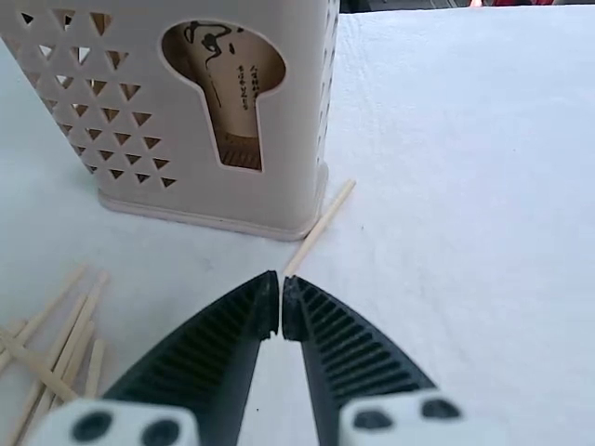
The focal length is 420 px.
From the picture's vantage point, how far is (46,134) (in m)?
0.305

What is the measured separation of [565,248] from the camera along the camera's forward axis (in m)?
0.250

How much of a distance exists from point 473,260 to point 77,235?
0.236 metres

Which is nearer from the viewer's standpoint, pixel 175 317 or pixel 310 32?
pixel 310 32

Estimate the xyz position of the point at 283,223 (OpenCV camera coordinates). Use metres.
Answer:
(-0.013, 0.000, 0.242)

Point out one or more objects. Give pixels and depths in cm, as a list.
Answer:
- single stick (321, 222): 25.6 cm

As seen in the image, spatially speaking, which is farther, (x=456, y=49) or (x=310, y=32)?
(x=456, y=49)

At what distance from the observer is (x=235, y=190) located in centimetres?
22.3

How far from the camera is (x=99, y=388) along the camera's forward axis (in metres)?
0.203

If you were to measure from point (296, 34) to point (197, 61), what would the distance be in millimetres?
43

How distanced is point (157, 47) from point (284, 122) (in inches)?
2.12

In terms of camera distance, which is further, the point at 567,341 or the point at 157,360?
the point at 567,341

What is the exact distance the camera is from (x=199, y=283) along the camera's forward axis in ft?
0.772

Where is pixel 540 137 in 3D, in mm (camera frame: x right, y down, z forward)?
(170, -63, 305)

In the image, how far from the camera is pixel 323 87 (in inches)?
7.28

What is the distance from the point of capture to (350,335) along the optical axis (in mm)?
101

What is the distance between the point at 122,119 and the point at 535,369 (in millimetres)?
233

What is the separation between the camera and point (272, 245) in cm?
25.0
